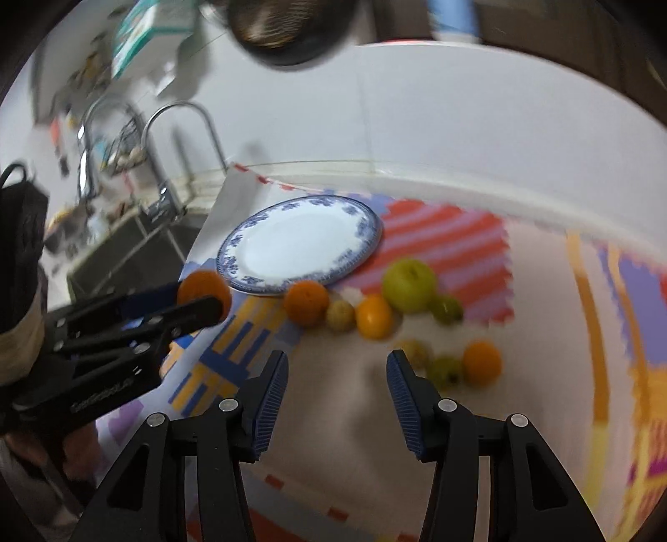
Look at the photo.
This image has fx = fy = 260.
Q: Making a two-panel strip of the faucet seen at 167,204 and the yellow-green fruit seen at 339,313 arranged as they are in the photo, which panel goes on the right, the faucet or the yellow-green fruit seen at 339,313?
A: the yellow-green fruit
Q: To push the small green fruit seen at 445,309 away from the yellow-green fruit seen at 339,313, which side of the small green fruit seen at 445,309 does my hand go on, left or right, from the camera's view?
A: left
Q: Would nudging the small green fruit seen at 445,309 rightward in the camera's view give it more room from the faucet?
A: yes
